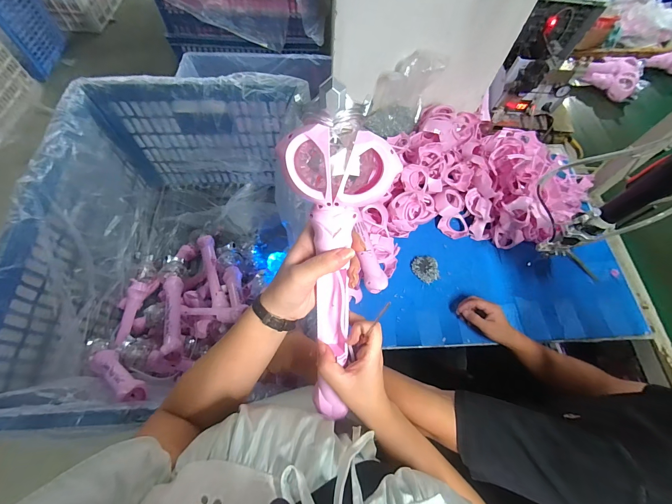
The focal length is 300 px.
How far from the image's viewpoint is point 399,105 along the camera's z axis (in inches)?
32.32

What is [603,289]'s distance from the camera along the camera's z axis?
2.510 ft

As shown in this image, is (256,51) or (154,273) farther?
(256,51)

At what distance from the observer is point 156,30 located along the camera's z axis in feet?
6.759

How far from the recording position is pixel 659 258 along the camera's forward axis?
3.161 ft

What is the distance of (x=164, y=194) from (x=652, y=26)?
6.361 ft

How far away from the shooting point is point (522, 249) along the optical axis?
30.79 inches

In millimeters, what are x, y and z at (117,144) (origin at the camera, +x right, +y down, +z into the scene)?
(-681, -334, 951)

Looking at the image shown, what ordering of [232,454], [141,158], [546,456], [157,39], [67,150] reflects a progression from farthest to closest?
1. [157,39]
2. [141,158]
3. [67,150]
4. [546,456]
5. [232,454]

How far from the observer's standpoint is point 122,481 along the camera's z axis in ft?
0.589

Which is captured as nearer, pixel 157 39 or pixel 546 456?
pixel 546 456

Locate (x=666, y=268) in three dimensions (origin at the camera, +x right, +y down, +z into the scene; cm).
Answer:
(104.0, 5.3, 95.8)

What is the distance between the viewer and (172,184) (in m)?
1.160

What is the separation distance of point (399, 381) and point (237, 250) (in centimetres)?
69.4

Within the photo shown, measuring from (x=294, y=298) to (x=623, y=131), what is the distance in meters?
1.404

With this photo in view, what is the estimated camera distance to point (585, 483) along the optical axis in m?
0.323

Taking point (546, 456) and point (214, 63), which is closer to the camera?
point (546, 456)

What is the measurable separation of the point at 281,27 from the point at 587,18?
1.262 m

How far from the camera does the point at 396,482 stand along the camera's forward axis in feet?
0.854

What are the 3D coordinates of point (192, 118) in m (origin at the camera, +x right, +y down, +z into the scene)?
(-0.425, -0.395, 0.903)

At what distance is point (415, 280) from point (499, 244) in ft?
0.795

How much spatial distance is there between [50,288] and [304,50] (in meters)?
1.522

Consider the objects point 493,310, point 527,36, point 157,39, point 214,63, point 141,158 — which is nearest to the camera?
point 493,310
